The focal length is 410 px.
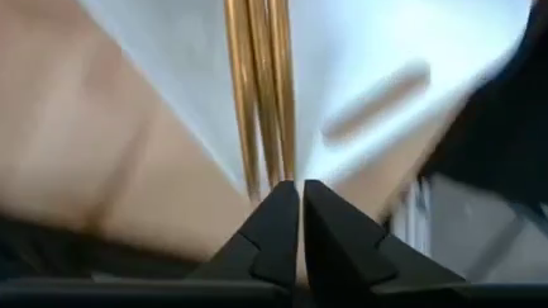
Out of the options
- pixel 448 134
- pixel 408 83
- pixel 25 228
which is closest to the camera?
pixel 25 228

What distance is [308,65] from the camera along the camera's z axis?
233 millimetres

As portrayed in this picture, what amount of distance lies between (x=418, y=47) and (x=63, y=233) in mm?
239

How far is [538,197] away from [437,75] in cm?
40.7

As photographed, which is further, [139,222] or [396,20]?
[139,222]

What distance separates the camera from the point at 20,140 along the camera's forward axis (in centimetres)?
21.2

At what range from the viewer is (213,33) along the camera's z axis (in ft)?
0.692

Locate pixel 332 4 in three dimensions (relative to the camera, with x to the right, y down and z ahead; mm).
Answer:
(32, -82, 219)

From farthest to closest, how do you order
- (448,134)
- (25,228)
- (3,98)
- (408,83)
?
(448,134) > (408,83) > (25,228) > (3,98)

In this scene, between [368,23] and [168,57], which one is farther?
[368,23]

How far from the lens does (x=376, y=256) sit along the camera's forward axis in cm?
6.7

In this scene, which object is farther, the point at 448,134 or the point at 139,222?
the point at 448,134

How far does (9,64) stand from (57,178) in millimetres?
68

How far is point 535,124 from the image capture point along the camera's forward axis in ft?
1.656

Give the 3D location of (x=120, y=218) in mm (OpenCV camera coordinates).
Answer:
(-95, 39, 254)

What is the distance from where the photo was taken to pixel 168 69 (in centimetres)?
21.4

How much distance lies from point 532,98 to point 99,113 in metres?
0.487

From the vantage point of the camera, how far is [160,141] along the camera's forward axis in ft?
0.769

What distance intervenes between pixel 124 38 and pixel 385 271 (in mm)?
182

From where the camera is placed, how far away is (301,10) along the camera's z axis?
216 millimetres

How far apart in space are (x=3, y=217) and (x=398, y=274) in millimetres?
234

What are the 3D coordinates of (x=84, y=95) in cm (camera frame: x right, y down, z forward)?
(-9.9, -3.0, 21.0)

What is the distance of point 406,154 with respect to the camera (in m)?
0.289
